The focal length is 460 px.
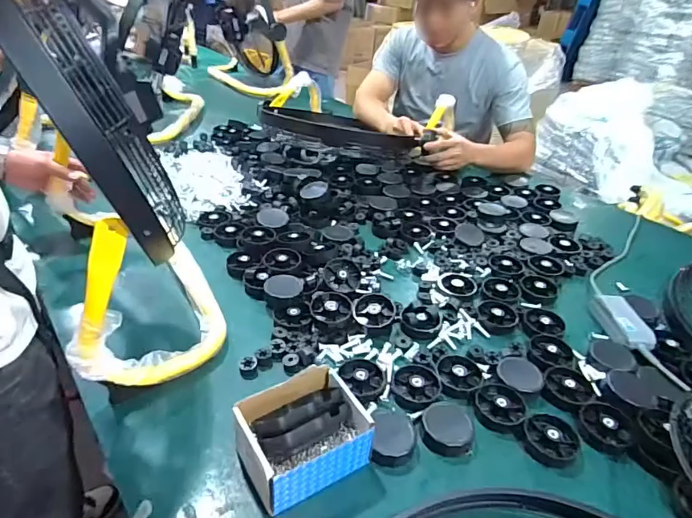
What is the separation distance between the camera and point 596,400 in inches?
24.92

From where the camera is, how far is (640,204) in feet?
4.653

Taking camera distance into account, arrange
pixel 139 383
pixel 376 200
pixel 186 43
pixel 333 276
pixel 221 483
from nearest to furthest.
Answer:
pixel 221 483 < pixel 139 383 < pixel 333 276 < pixel 376 200 < pixel 186 43

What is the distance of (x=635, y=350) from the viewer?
0.713m

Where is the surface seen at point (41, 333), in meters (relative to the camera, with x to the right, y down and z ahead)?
(-0.474, 0.116, 0.710)

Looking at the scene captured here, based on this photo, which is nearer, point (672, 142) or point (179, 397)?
point (179, 397)

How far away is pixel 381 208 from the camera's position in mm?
1044

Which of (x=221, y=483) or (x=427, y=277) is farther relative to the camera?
(x=427, y=277)

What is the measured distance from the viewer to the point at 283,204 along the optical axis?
1047 millimetres

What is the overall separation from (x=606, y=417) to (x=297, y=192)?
2.414 feet

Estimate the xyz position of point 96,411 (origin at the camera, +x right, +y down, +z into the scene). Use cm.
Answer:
(-31.7, 19.5, 58.0)

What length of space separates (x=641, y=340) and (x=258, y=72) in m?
1.810

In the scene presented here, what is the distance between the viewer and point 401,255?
927mm

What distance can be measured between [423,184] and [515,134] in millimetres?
356

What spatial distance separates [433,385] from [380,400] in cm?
8.0

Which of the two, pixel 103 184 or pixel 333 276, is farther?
pixel 333 276

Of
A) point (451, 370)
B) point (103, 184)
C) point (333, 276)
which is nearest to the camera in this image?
point (103, 184)

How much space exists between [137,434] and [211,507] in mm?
146

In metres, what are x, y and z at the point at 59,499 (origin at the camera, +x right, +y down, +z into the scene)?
(-0.451, 0.379, 0.718)

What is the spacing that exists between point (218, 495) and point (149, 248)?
28.9 cm

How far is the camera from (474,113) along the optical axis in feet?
4.527

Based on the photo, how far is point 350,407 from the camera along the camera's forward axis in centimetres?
55.5

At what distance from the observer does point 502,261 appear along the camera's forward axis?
0.902 metres
